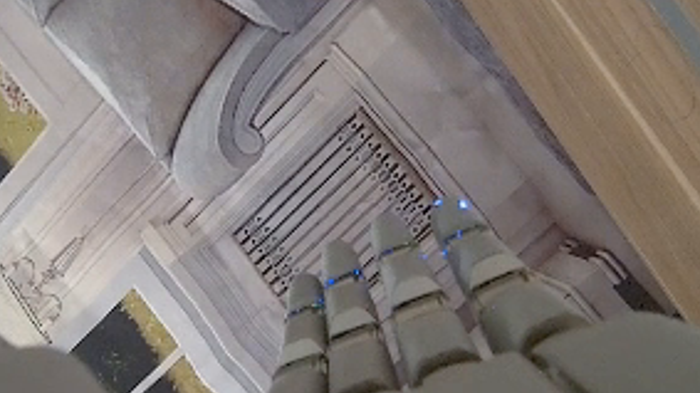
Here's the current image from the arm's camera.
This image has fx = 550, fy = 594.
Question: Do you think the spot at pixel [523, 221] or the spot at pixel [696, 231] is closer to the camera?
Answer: the spot at pixel [696, 231]

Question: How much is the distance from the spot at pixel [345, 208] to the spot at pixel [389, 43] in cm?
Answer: around 16.1 centimeters

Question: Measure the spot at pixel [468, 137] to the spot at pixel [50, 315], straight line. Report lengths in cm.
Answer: around 50.2 centimeters

